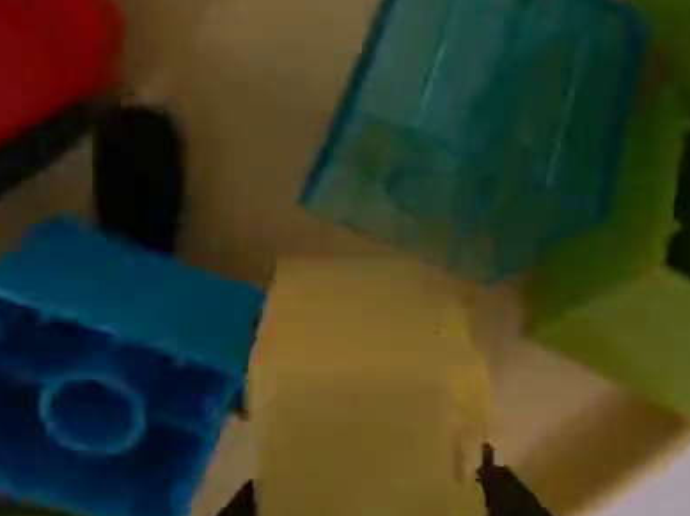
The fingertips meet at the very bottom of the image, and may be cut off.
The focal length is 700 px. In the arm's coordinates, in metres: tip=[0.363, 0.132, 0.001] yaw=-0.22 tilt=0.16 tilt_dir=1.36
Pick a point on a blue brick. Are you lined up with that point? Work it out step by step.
Blue brick: at (96, 375)
Where the gripper would land: (380, 509)
Error right in the picture ≈ -0.036 m
Error up in the picture ≈ 0.022 m
Picture right, in the arm's axes = (cos(yaw), sin(yaw)) = (cos(-0.22), sin(-0.22)) = (0.976, -0.218)
Picture up, in the arm's axes = (-sin(yaw), cos(yaw)) = (0.218, 0.976)
Move = error right × picture right + error up × picture up = -0.036 × (0.976, -0.218) + 0.022 × (0.218, 0.976) = (-0.030, 0.029) m
New position = tip + move = (0.363, 0.132) + (-0.030, 0.029) = (0.333, 0.161) m
Distance to move = √((-0.030)² + 0.029²) = 0.042 m
Lined up (within 0.02 m)? 0.042 ≥ 0.02, so no
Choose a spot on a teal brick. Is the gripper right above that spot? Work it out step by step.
Teal brick: at (476, 93)
Where the gripper would land: (380, 509)
Error right in the picture ≈ 0.011 m
Error up in the picture ≈ 0.055 m
Picture right, in the arm's axes = (cos(yaw), sin(yaw)) = (cos(-0.22), sin(-0.22)) = (0.976, -0.218)
Picture up, in the arm's axes = (-sin(yaw), cos(yaw)) = (0.218, 0.976)
Move = error right × picture right + error up × picture up = 0.011 × (0.976, -0.218) + 0.055 × (0.218, 0.976) = (0.023, 0.051) m
New position = tip + move = (0.363, 0.132) + (0.023, 0.051) = (0.386, 0.183) m
Distance to move = √(0.023² + 0.051²) = 0.056 m
Lined up (within 0.02 m)? 0.056 ≥ 0.02, so no
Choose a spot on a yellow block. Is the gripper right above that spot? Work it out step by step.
Yellow block: at (373, 421)
Where the gripper would land: (380, 509)
Error right in the picture ≈ -0.001 m
Error up in the picture ≈ 0.025 m
Picture right, in the arm's axes = (cos(yaw), sin(yaw)) = (cos(-0.22), sin(-0.22)) = (0.976, -0.218)
Picture up, in the arm's axes = (-sin(yaw), cos(yaw)) = (0.218, 0.976)
Move = error right × picture right + error up × picture up = -0.001 × (0.976, -0.218) + 0.025 × (0.218, 0.976) = (0.004, 0.025) m
New position = tip + move = (0.363, 0.132) + (0.004, 0.025) = (0.367, 0.157) m
Distance to move = √(0.004² + 0.025²) = 0.025 m
Lined up (within 0.02 m)? 0.025 ≥ 0.02, so no
